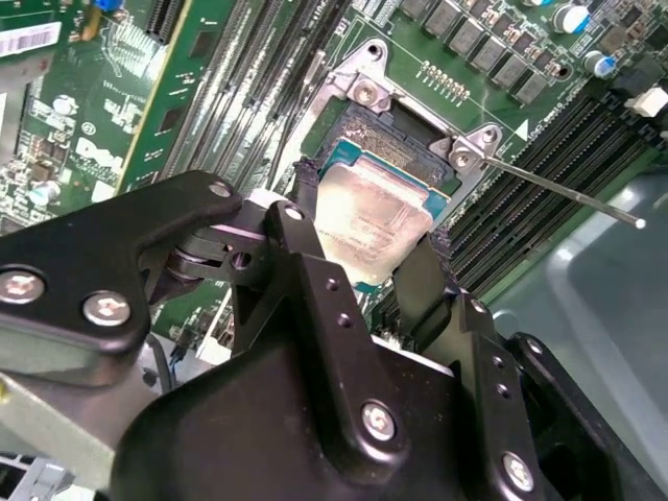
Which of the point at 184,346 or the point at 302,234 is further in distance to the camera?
the point at 184,346

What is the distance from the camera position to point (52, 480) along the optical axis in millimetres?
215

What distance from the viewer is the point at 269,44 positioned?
0.146 metres

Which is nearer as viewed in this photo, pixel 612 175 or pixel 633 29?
pixel 633 29

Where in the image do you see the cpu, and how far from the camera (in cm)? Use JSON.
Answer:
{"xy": [365, 219], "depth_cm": 14.5}

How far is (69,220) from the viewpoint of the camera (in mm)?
72

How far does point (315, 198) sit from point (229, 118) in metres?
0.062

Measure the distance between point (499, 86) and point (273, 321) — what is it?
0.406 feet

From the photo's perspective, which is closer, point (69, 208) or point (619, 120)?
point (619, 120)

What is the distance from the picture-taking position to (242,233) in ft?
0.332

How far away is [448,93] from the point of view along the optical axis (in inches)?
6.10

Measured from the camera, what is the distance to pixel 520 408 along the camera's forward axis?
82 mm

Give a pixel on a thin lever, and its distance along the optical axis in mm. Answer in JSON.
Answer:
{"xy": [564, 190], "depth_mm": 122}

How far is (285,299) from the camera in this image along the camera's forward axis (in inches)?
3.47

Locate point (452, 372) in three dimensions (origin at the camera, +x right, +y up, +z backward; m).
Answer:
(0.028, -0.029, -0.096)

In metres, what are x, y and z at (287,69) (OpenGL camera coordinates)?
(-0.016, 0.066, -0.151)

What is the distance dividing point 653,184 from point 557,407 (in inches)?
4.79

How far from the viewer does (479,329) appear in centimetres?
11.0

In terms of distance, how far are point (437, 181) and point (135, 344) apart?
14.0cm
